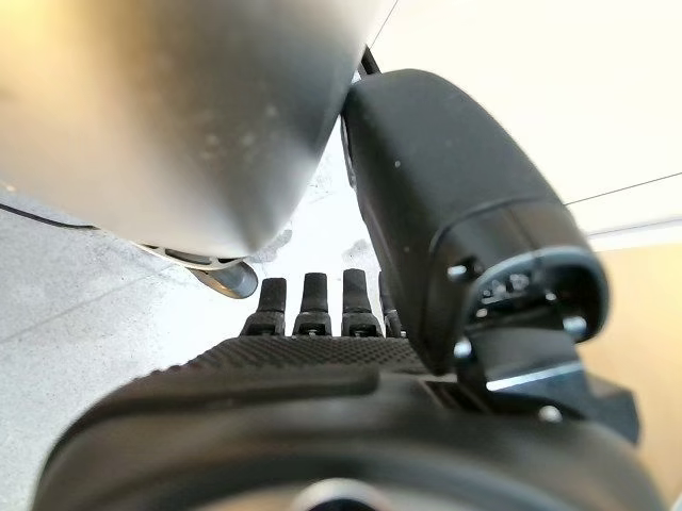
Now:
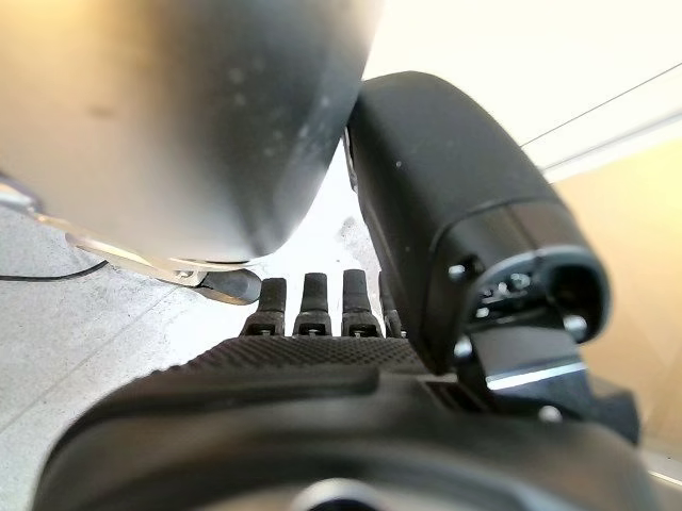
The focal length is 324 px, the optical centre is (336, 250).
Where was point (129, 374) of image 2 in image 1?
[106, 336]
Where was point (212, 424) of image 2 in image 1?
on the gripper
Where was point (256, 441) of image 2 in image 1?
on the gripper
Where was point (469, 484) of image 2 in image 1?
on the gripper
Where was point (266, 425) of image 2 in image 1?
on the gripper
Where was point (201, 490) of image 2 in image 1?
on the gripper
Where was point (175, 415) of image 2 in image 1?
on the gripper
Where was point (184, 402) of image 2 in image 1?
on the gripper
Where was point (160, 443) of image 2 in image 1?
on the gripper
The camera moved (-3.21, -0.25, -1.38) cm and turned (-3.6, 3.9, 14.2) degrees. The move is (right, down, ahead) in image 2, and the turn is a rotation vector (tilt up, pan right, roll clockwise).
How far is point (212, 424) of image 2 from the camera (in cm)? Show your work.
In image 1: it moves with the camera, so can't triangulate
Depth ~ 4.8 cm
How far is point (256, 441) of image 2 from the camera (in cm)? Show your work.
In image 1: it moves with the camera, so can't triangulate
Depth ~ 4.5 cm
